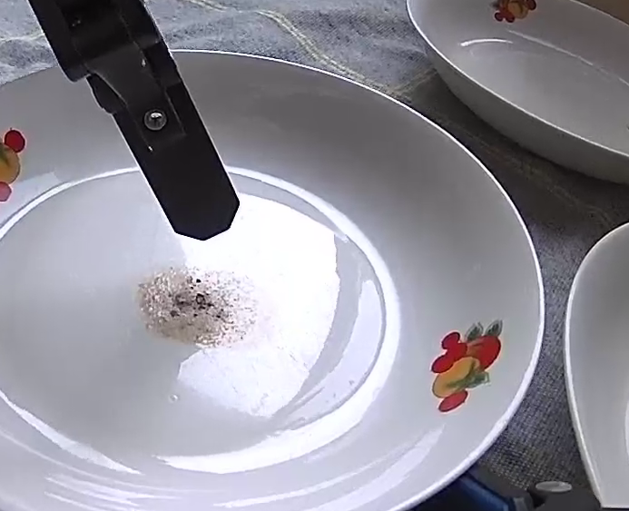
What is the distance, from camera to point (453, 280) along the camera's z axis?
6.81 inches

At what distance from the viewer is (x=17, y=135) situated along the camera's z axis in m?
0.18

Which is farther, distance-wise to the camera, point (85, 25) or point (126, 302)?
point (126, 302)

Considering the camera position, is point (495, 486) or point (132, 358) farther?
point (132, 358)

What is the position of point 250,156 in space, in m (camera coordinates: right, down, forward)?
(-0.020, -0.031, 0.207)

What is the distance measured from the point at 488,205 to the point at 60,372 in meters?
0.12

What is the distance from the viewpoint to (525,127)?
25.8 centimetres

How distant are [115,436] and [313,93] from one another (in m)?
0.12

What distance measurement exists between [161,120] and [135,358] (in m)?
0.06

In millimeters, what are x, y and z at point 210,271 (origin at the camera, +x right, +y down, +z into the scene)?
(-28, 4, 177)

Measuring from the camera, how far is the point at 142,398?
0.482 ft

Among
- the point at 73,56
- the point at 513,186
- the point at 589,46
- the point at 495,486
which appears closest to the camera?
the point at 495,486

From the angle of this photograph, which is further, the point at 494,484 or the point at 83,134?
the point at 83,134

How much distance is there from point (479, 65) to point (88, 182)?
0.23 m

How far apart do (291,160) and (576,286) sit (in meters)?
0.09

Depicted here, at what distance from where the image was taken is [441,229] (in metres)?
0.18

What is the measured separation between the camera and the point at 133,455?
0.14 m

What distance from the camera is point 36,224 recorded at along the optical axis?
17.4 centimetres

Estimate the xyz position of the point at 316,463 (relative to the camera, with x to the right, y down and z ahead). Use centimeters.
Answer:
(0.1, 4.4, 13.8)

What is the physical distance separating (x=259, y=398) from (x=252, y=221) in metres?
0.06

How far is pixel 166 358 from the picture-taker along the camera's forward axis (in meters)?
0.16

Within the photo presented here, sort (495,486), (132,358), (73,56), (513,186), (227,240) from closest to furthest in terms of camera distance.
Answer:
(495,486)
(73,56)
(132,358)
(227,240)
(513,186)

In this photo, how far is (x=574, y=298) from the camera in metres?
0.18
